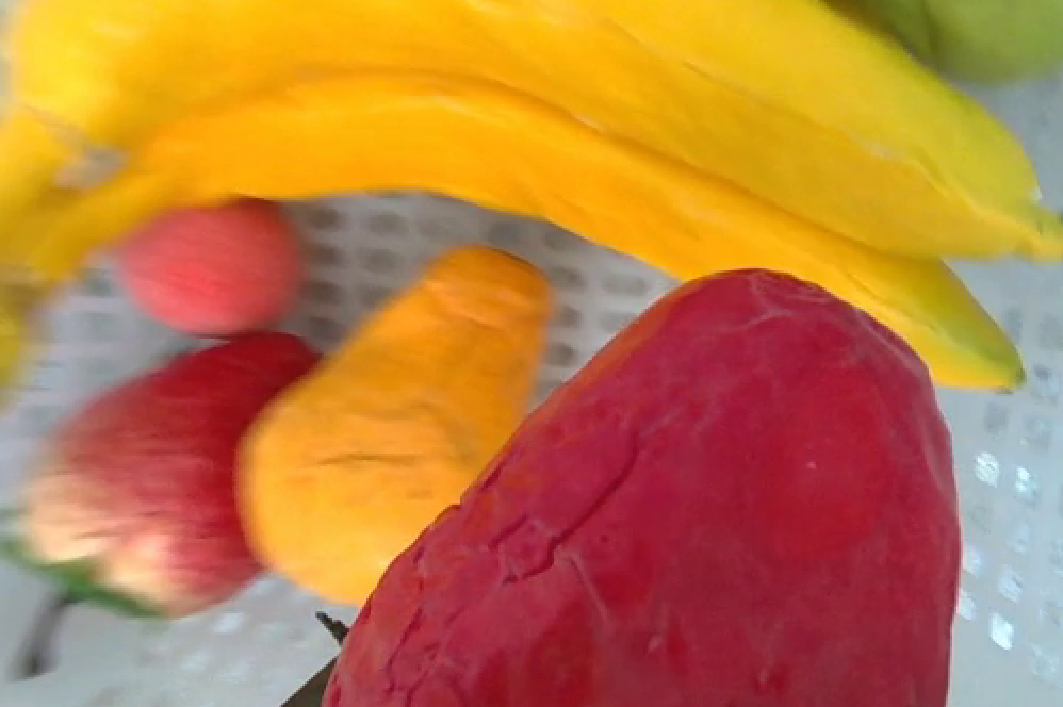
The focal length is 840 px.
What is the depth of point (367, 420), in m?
0.158
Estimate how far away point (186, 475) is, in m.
0.170
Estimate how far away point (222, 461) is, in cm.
17.5
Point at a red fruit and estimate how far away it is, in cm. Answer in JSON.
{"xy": [652, 661], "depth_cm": 5.7}
